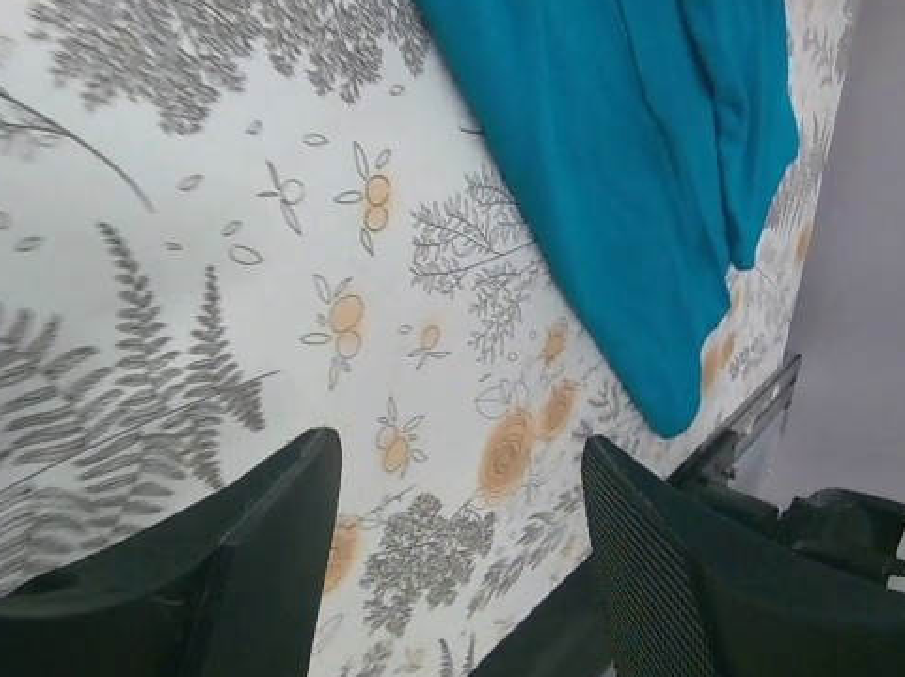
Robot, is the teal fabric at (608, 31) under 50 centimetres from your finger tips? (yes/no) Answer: Yes
